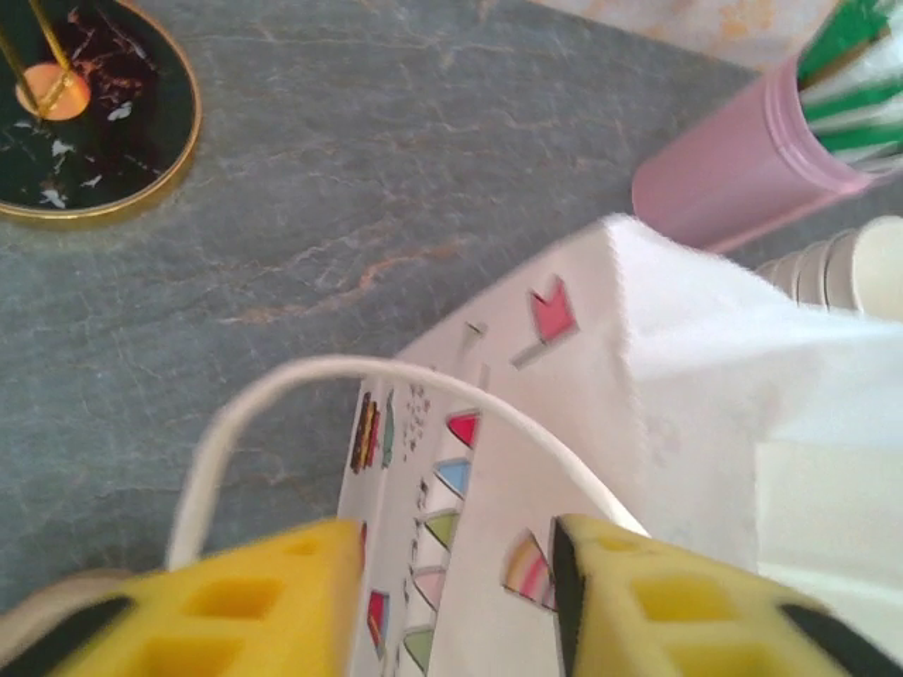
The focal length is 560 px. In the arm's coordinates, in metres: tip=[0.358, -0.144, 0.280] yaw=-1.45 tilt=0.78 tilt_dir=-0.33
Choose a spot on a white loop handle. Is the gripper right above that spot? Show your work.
White loop handle: pixel (282, 388)
Where the gripper would land: (280, 495)
Gap right in the picture ≈ -0.003 m
Gap up in the picture ≈ 0.064 m
Picture right, in the arm's axes = (cos(yaw), sin(yaw)) = (cos(-1.45), sin(-1.45)) = (0.121, -0.993)
Picture up, in the arm's axes = (-sin(yaw), cos(yaw)) = (0.993, 0.121)
Move = gap right × picture right + gap up × picture up = -0.003 × (0.121, -0.993) + 0.064 × (0.993, 0.121) = (0.063, 0.011) m
Goal = tip + move = (0.358, -0.144) + (0.063, 0.011) = (0.421, -0.133) m
Length of the move = √(0.063² + 0.011²) = 0.064 m
Lined up (within 0.02 m)? 0.064 ≥ 0.02, so no
